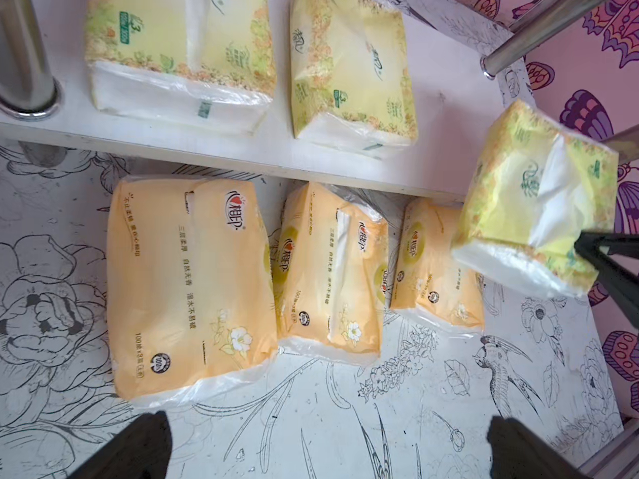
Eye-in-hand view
Give the distance from the end effector fingertips to the pale yellow-green tissue pack seen at (179, 35).
192 mm

